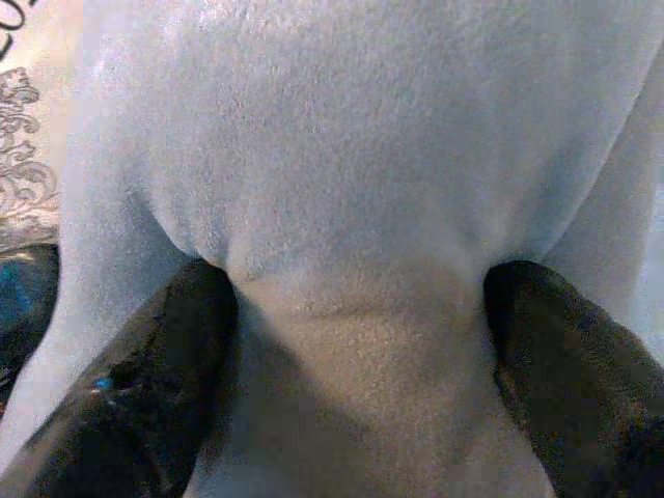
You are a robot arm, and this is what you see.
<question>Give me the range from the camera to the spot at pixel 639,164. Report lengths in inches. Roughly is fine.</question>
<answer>4</answer>
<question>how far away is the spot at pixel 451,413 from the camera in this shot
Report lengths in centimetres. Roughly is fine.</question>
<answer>8</answer>
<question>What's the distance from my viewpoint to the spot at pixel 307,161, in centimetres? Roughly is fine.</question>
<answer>6</answer>
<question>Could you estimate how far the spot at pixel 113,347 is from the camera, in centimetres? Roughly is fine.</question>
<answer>6</answer>
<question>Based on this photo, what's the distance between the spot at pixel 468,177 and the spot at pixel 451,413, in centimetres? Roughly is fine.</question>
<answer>5</answer>
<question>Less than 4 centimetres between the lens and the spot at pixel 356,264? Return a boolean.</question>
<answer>false</answer>
